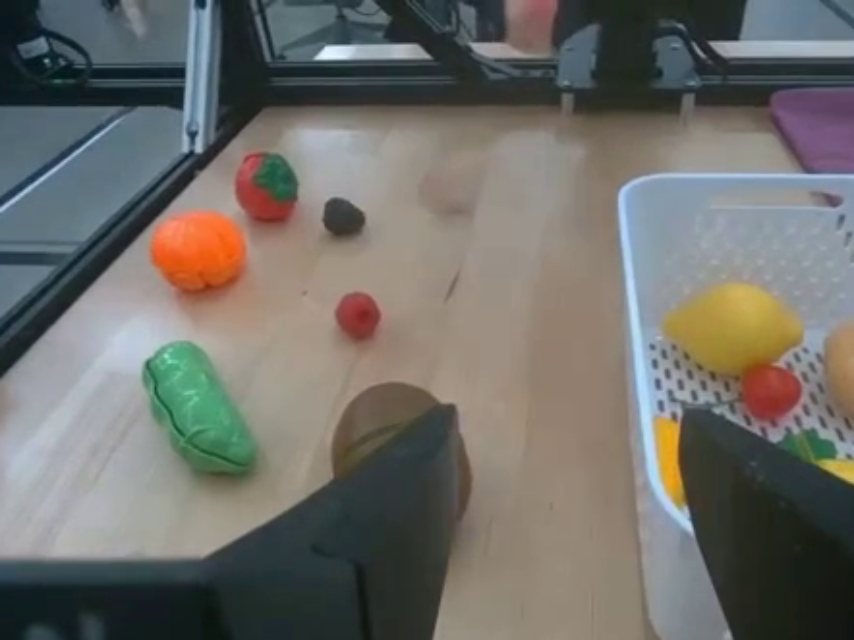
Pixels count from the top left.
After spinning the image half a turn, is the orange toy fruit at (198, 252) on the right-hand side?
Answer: yes
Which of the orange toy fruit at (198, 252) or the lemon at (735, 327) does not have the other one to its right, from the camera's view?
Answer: the lemon
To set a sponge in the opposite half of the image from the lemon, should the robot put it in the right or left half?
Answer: left
